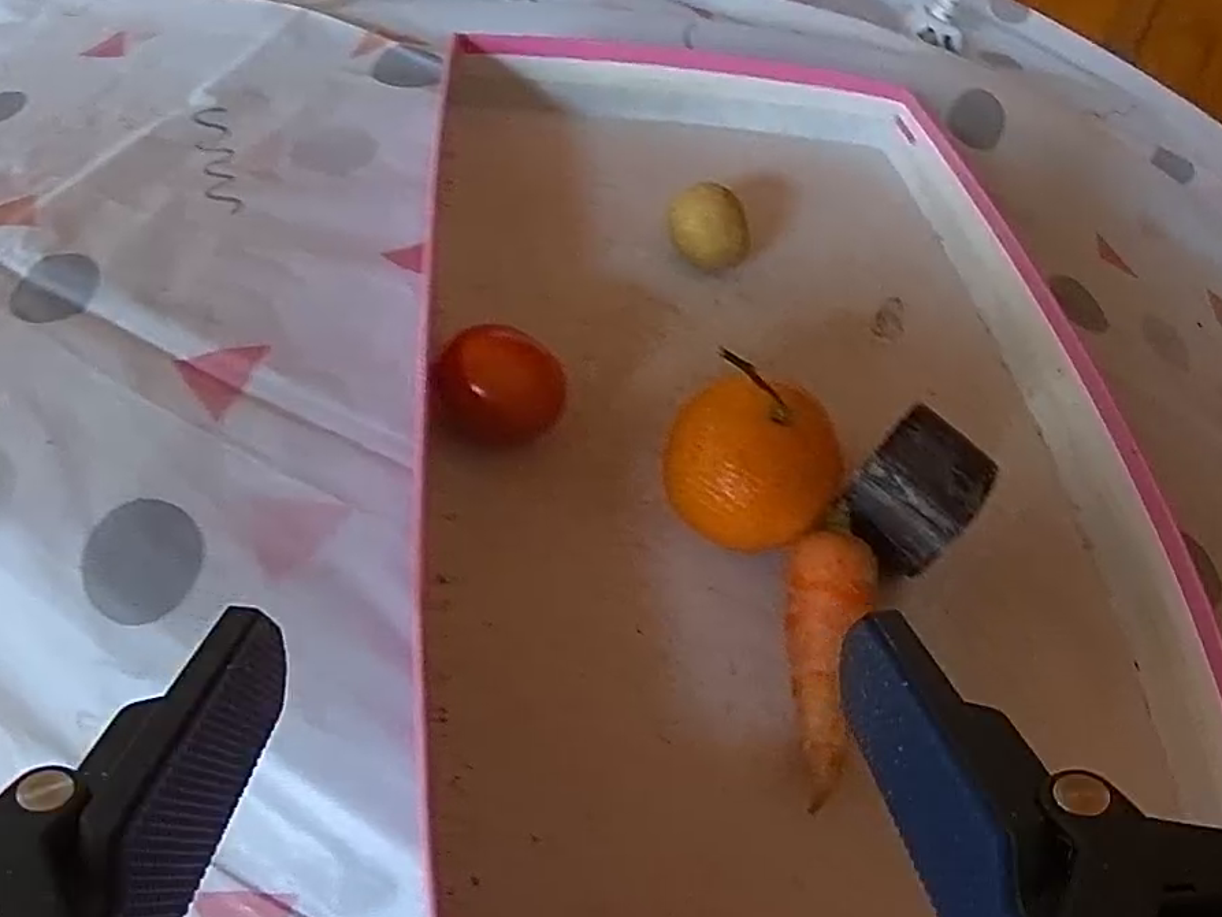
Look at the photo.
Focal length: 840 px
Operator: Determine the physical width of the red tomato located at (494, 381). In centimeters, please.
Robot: around 3.0 cm
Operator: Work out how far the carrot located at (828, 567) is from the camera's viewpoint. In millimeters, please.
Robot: around 168 mm
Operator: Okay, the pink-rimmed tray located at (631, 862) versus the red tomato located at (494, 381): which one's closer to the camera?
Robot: the pink-rimmed tray
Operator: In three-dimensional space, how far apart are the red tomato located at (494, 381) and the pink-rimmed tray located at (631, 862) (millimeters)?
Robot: around 106 mm
